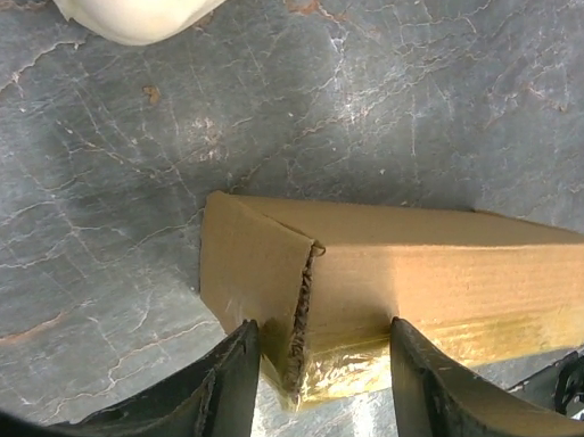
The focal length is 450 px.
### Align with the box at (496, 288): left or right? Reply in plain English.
My answer: right.

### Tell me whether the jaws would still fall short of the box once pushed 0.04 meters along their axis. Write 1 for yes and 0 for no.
0

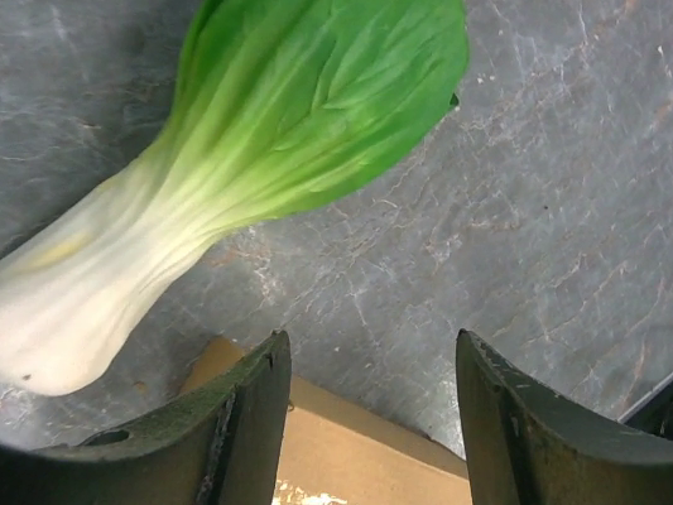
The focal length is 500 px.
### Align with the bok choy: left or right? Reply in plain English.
My answer: left.

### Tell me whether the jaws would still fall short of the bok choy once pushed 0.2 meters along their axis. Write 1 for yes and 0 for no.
0

